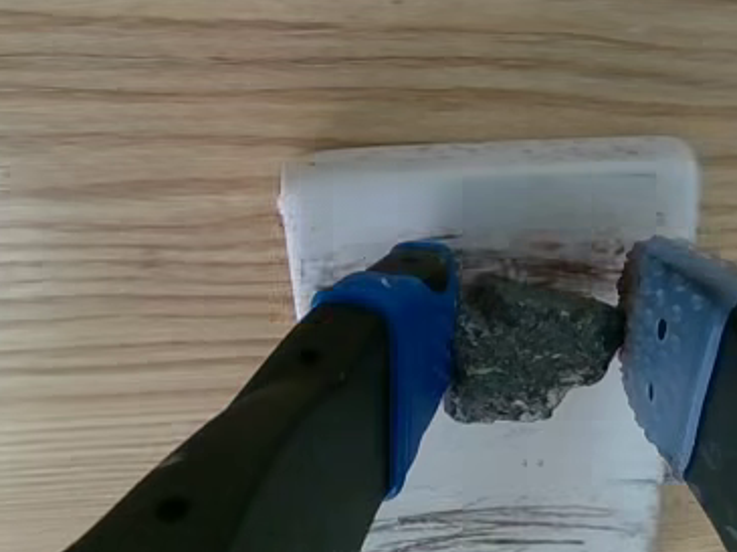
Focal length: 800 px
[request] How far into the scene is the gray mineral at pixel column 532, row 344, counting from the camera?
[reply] 129 millimetres
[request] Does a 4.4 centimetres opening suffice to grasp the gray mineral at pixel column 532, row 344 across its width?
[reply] yes
